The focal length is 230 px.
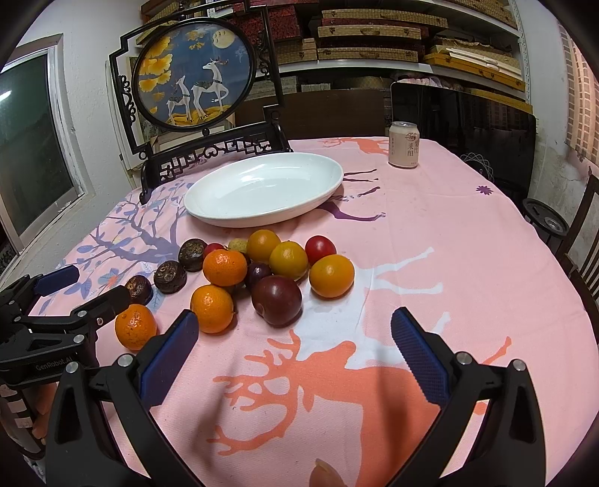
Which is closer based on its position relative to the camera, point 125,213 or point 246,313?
point 246,313

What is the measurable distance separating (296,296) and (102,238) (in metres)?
0.462

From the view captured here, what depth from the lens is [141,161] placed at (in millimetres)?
1237

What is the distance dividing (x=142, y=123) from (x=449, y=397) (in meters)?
1.809

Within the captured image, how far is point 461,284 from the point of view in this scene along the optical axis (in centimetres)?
17.8

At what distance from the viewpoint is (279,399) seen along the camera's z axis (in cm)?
12.9

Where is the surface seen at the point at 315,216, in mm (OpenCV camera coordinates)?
(25, -38, 306)

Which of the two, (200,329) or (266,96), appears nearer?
(200,329)

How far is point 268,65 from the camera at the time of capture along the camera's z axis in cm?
42.8

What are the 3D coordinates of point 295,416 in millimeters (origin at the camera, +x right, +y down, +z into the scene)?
(0, 110, 119)

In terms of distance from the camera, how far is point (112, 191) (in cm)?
106.3

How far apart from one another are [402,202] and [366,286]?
0.169m

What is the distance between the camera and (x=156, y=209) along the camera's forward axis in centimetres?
41.1

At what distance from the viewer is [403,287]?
192 mm

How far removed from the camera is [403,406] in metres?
0.112

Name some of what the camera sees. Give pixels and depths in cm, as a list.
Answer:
- dark plum [276,300]: 16.8 cm

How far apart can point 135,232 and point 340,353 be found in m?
0.398

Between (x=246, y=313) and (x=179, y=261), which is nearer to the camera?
(x=246, y=313)
